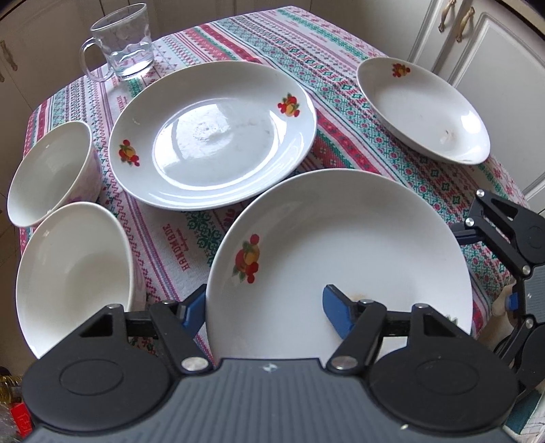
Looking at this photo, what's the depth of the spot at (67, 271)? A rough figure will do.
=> 15 cm
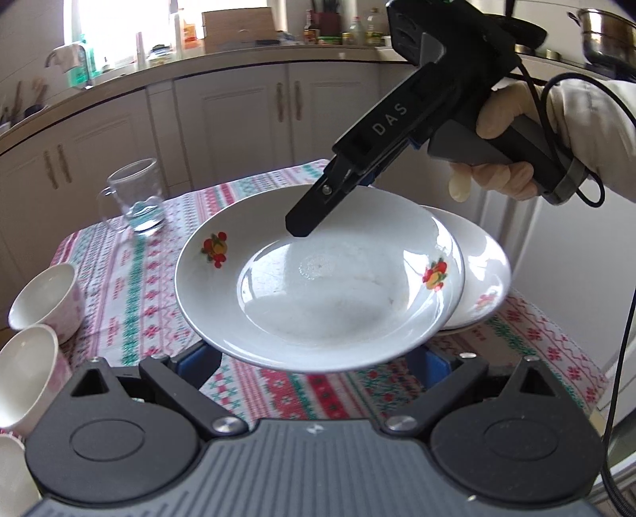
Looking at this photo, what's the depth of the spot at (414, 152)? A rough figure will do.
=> 98 cm
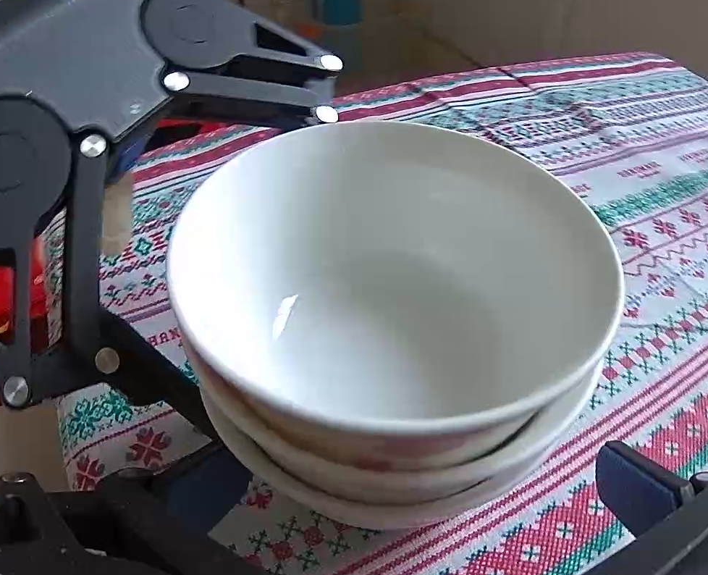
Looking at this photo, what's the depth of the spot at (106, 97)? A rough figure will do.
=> 15 cm
